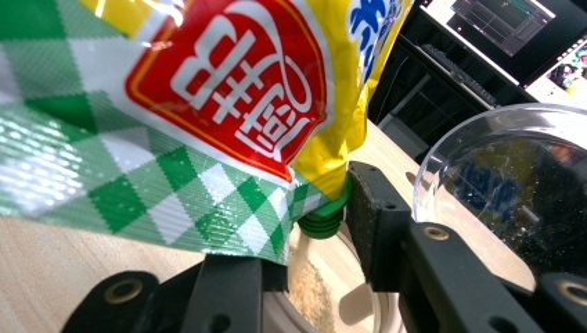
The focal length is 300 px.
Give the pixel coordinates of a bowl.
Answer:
(326, 292)

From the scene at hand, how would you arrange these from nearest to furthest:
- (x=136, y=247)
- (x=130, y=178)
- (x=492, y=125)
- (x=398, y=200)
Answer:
(x=130, y=178)
(x=398, y=200)
(x=492, y=125)
(x=136, y=247)

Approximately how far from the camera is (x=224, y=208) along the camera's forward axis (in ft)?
0.20

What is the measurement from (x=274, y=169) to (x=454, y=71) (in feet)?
5.15

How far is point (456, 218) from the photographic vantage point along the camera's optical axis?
0.15 meters

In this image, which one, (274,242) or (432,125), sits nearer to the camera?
(274,242)

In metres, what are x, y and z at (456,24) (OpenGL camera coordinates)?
(0.798, 0.694, -1.460)

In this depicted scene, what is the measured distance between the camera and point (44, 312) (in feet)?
0.43

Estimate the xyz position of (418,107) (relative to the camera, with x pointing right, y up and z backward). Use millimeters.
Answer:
(743, 347, -1772)

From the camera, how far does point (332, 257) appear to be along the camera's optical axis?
0.26 meters

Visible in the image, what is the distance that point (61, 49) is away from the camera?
1.90 inches

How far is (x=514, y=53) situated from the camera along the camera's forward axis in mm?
1412

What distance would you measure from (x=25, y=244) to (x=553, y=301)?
200 mm

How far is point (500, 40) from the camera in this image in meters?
1.42

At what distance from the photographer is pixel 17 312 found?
127 mm

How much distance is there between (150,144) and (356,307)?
6.86 inches

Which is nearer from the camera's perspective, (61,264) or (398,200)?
(398,200)
